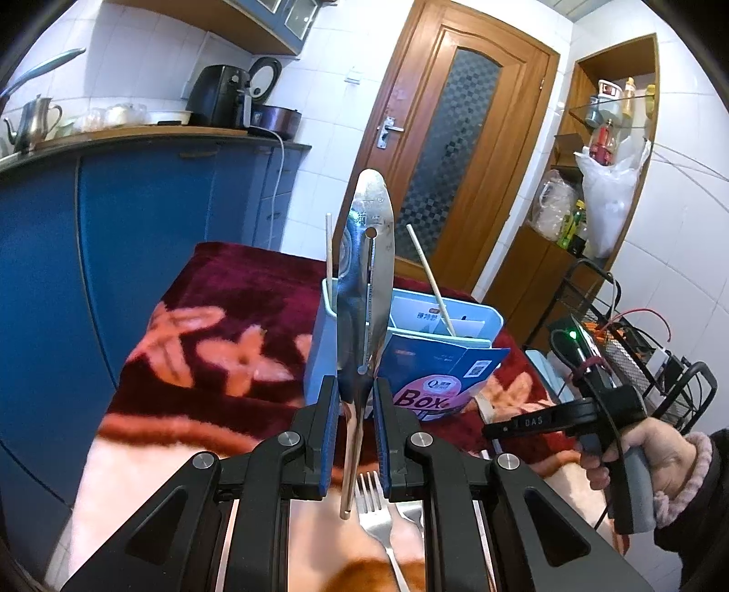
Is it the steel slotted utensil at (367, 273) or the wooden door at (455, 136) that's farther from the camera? wooden door
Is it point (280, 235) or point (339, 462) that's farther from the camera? point (280, 235)
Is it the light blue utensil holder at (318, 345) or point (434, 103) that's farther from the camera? point (434, 103)
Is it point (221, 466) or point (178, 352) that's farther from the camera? point (178, 352)
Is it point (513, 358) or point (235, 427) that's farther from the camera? point (513, 358)
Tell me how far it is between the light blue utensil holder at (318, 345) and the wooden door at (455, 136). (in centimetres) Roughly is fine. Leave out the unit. 142
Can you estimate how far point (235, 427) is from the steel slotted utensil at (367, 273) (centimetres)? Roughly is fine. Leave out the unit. 18
